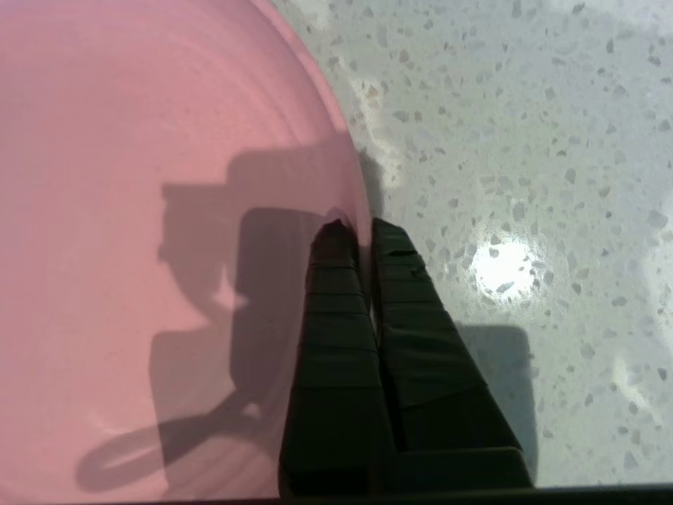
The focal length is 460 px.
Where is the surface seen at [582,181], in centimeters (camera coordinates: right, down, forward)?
(7.2, -2.1, 13.4)

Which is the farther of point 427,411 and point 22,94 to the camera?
point 22,94

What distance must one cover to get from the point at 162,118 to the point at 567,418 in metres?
0.155

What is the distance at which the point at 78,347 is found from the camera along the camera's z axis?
147mm

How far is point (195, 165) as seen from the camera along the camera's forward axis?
142mm

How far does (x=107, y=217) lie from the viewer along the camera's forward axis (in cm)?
14.5

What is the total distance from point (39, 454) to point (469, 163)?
0.169 metres

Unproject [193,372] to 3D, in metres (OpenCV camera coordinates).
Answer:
(-0.046, 0.039, 0.145)

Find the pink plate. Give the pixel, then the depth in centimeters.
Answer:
(88,246), 14.6 centimeters

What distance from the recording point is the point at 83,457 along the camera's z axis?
0.148m

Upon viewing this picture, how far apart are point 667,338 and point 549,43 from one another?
9.2 centimetres

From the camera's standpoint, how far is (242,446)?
0.143m

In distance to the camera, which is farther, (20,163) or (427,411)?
(20,163)

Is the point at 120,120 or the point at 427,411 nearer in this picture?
the point at 427,411

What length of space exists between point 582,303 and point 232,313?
0.107 meters

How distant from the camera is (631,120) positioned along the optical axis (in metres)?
0.131

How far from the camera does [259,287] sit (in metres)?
0.142

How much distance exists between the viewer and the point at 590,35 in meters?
0.131

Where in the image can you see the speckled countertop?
(578, 141)
